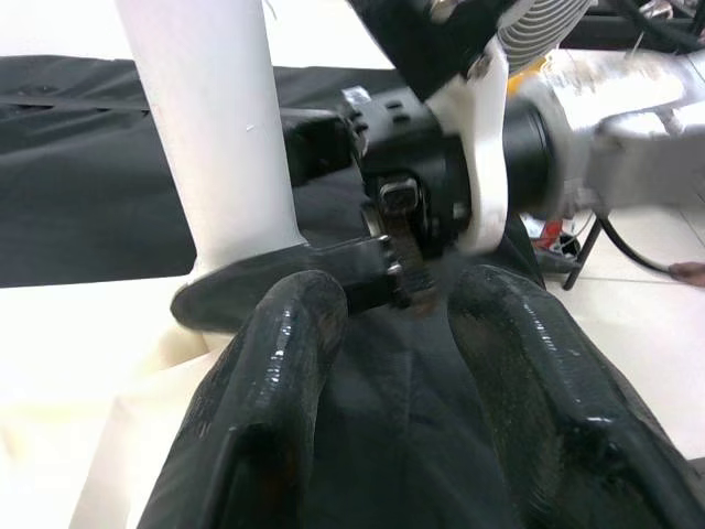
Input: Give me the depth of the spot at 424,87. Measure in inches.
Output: 4.8 in
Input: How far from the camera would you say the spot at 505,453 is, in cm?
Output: 7.4 cm
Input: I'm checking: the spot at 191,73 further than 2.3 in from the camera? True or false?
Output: true
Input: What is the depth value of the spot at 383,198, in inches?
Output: 5.7 in
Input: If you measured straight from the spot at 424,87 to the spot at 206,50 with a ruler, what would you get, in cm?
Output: 5.9 cm
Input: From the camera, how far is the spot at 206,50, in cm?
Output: 11.9 cm
